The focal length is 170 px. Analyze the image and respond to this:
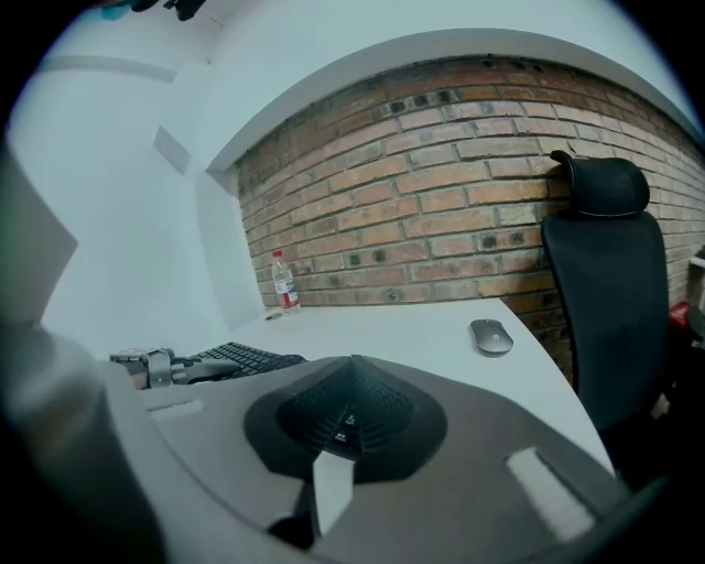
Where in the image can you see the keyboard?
(238, 356)

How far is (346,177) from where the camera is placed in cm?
46.0

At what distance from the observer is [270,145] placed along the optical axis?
530 mm

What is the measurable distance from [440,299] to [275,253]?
538 mm

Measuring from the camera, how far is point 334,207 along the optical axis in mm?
497

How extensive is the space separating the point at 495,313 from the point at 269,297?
0.83m

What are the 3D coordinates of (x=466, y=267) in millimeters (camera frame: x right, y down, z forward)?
(303, -29, 394)

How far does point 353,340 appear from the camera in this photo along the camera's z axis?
0.36 meters

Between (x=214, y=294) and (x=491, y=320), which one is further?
(x=214, y=294)

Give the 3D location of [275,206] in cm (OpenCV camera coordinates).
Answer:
(-29.9, -27.8, 58.6)

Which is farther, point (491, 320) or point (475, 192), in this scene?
point (475, 192)

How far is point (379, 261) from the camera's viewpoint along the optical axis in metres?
0.48

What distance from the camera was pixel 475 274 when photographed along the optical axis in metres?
0.39

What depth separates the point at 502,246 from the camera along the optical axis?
34.4cm

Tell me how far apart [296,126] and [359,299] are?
0.67m

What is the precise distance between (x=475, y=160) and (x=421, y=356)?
1.596ft

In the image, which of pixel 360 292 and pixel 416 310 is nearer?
pixel 416 310

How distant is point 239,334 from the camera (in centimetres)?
49.7
